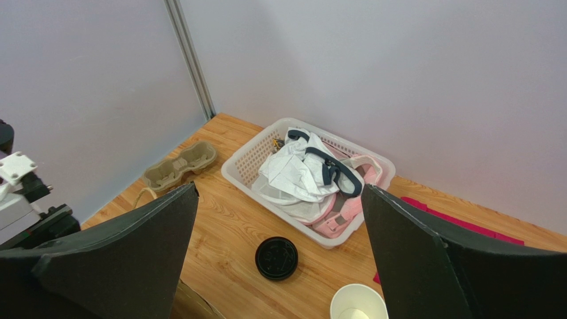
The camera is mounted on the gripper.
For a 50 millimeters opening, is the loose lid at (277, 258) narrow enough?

No

